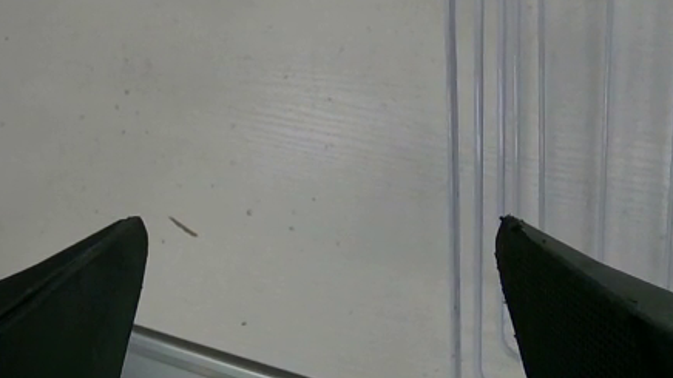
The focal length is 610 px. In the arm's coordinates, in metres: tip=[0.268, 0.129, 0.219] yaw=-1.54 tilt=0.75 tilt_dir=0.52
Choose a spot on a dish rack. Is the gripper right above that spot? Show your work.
Dish rack: at (454, 64)
Where the gripper would land: (474, 91)
Gap right in the image ≈ -0.012 m
Gap up in the image ≈ 0.014 m
Image right, in the arm's axes = (cos(yaw), sin(yaw)) = (cos(-1.54), sin(-1.54)) = (0.031, -1.000)
Image up, in the arm's axes = (-sin(yaw), cos(yaw)) = (1.000, 0.031)
Move = gap right × image right + gap up × image up = -0.012 × (0.031, -1.000) + 0.014 × (1.000, 0.031) = (0.014, 0.012) m
New position = tip + move = (0.268, 0.129) + (0.014, 0.012) = (0.282, 0.141) m
Length of the move = √(0.014² + 0.012²) = 0.018 m
Lined up (within 0.02 m)? 0.018 < 0.02, so yes
